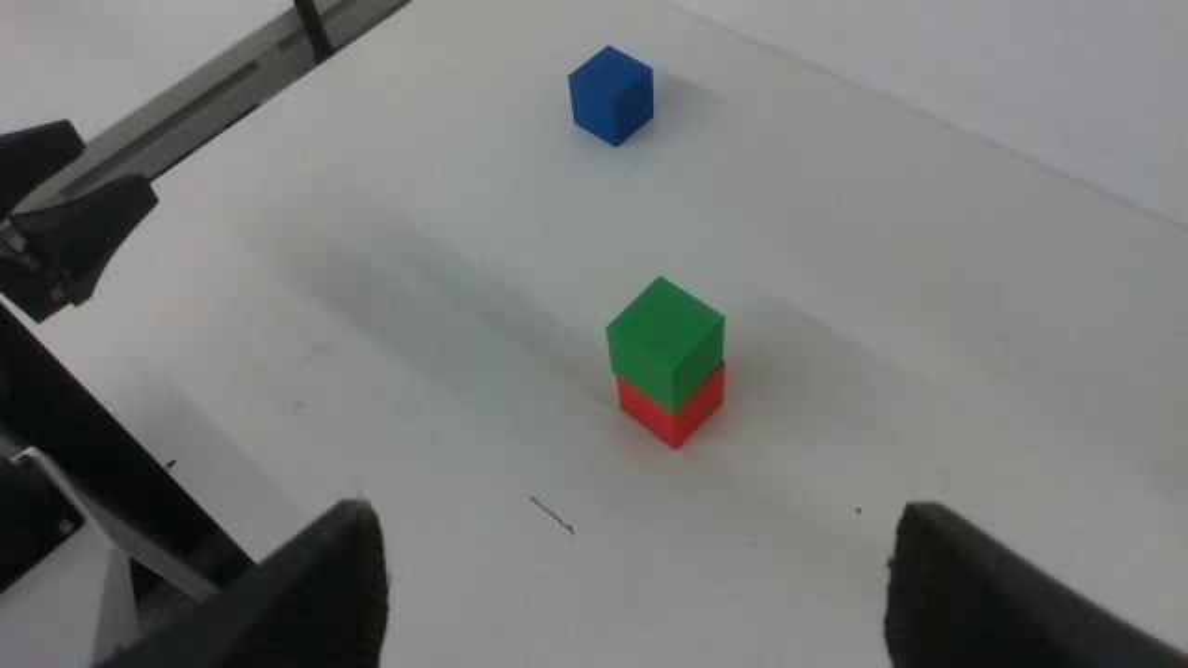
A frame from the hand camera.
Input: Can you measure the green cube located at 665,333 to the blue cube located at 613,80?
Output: Approx. 29.2 cm
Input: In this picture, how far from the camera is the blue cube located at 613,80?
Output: Approx. 68.1 cm
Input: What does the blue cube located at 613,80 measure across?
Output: Approx. 7.4 cm
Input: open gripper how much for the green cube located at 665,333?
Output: Approx. 6.4 cm
